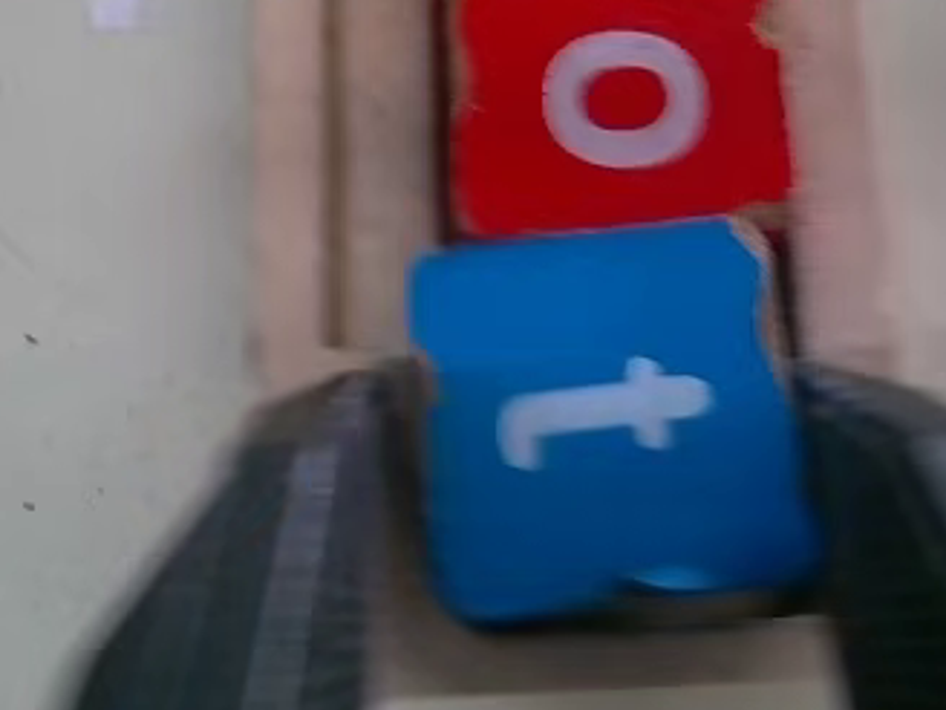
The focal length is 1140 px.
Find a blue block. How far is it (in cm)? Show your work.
Position in the image: (615, 443)
Edges: (427, 443), (787, 395)
Apparent span = √((787 - 427)² + (443 - 395)²) = 363 px
True span ≈ 2.9 cm
Depth = focal length × true span / apparent span = 1140 × 2.9 / 363 = 9.1 cm
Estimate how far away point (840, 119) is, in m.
0.105
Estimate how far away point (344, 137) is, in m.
0.109
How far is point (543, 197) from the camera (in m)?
0.104
